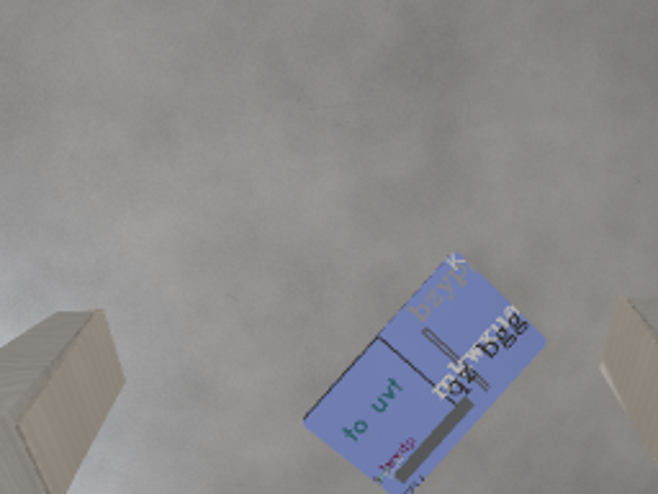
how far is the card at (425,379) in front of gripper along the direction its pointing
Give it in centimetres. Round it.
Roughly 8 cm ahead of the tips.
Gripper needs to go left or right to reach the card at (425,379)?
Right, as far as I can tell.
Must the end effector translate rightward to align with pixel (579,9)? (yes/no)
yes
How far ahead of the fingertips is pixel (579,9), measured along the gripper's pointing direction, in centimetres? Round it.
13 cm or so.
